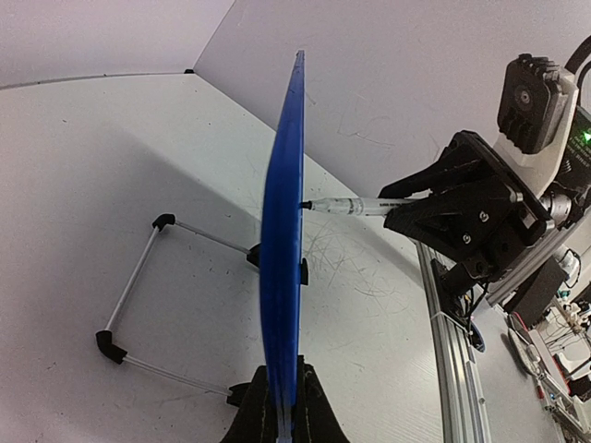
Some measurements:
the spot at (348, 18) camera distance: 0.62 m
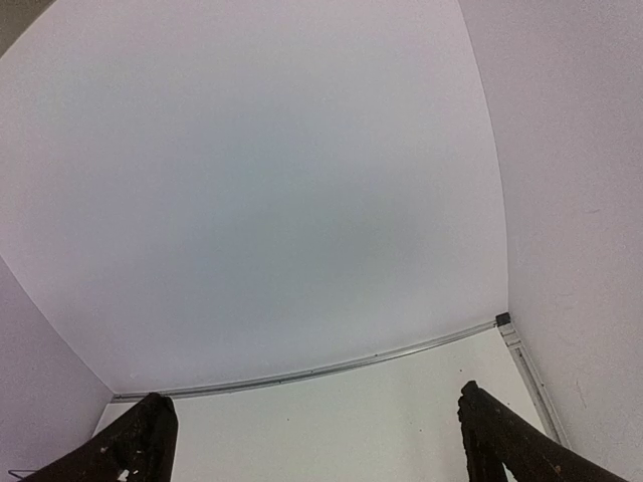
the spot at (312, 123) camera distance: 0.50 m
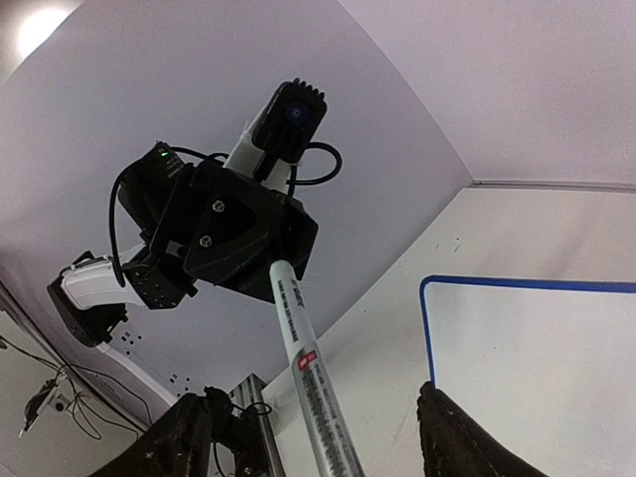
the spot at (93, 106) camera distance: 0.58 m
